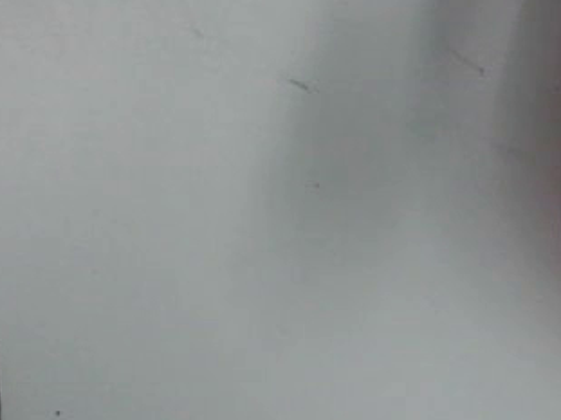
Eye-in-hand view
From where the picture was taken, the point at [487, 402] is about 25 centimeters away.
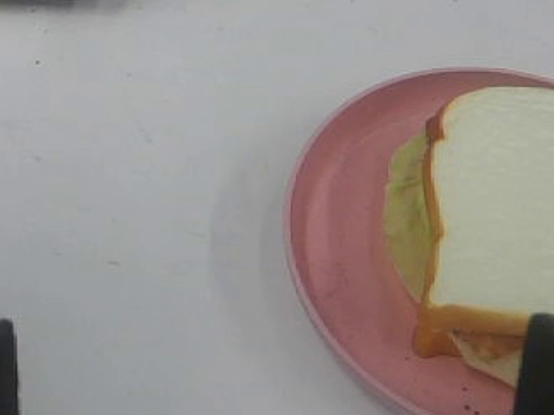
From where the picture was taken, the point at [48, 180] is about 45 centimeters away.
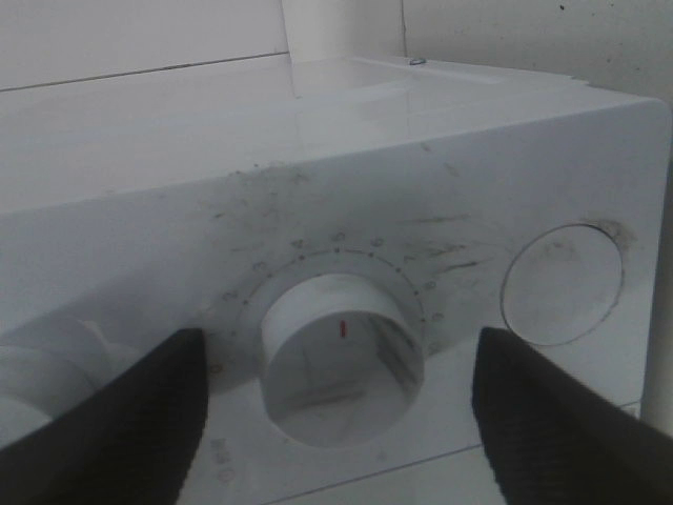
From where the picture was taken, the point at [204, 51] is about 83 centimeters away.
